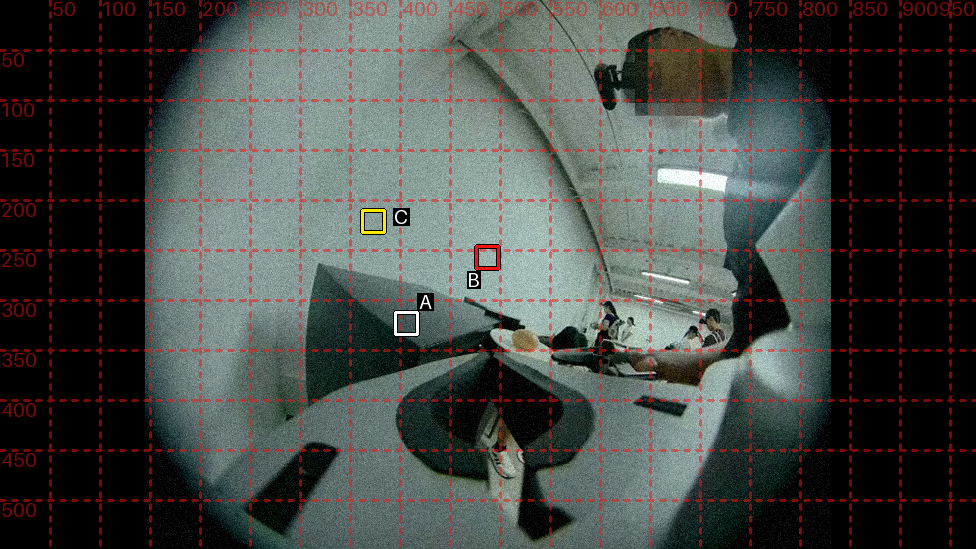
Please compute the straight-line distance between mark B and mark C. 76.7 cm
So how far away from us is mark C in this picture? 65.2 cm
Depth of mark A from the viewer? 18.2 cm
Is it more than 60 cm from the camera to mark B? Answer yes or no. yes
